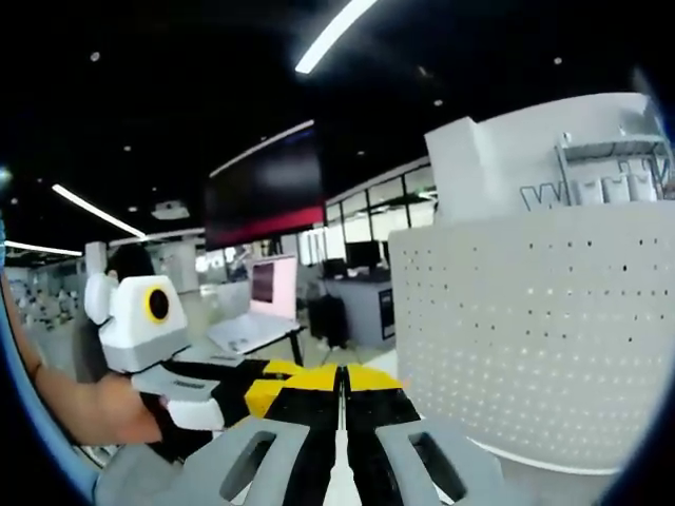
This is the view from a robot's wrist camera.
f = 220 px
As far as I can tell, the spot at pixel 200,414 is 3 inches from the camera.
From the spot at pixel 481,366 to the spot at pixel 167,304 it is 15 inches.
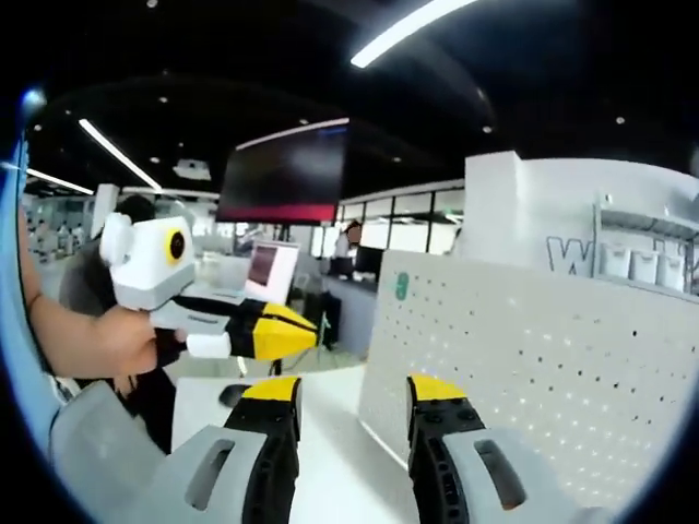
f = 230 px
As far as I can tell, the spot at pixel 223,227 is 178 inches from the camera.
From the spot at pixel 381,312 to the spot at pixel 529,139 it is 107 inches.
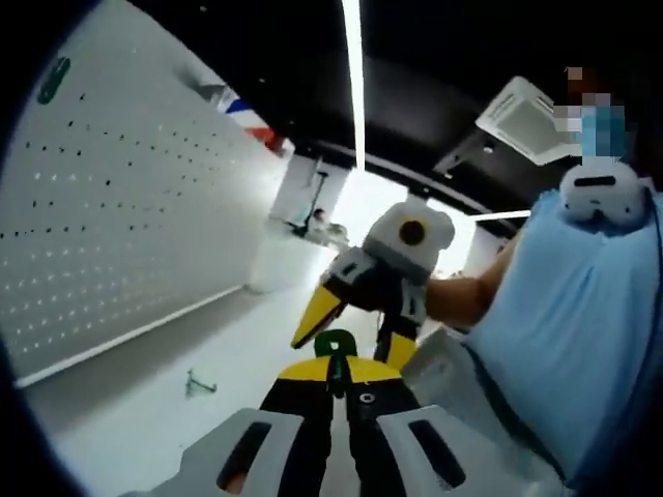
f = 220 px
As far as I can tell, the spot at pixel 267,220 is 24 inches from the camera.
From the spot at pixel 436,143 to the spot at pixel 358,209 it is 103 inches.
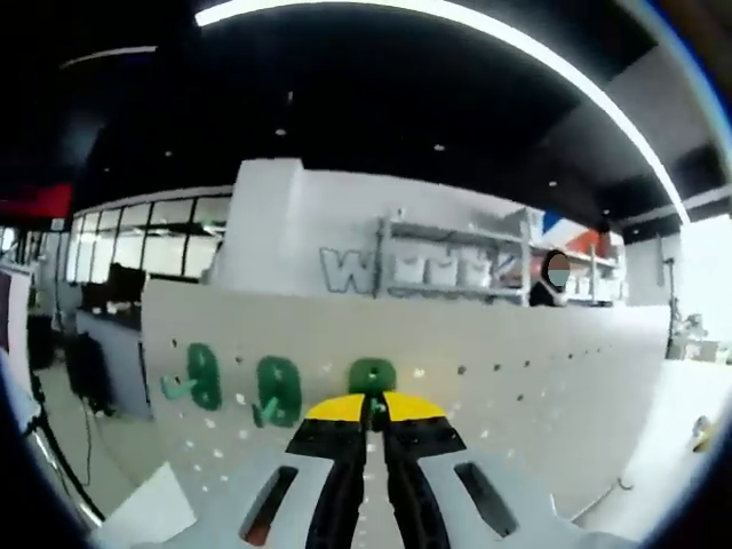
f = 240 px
As far as I can tell, the spot at pixel 181,225 is 113 inches from the camera.
From the spot at pixel 181,225 to the spot at pixel 432,283 it is 144 inches.
